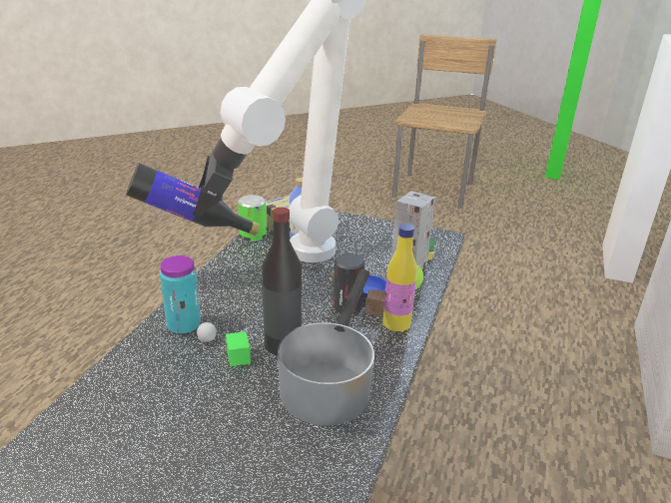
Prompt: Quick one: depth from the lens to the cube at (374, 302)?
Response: approximately 128.3 centimeters

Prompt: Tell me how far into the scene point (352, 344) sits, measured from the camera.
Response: approximately 110.2 centimeters

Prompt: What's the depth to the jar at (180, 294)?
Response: approximately 115.7 centimeters

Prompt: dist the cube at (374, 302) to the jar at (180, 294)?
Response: approximately 41.7 centimeters

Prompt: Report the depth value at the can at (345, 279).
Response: approximately 124.9 centimeters

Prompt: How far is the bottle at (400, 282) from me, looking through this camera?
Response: approximately 119.2 centimeters

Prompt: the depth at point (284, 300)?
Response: approximately 109.9 centimeters

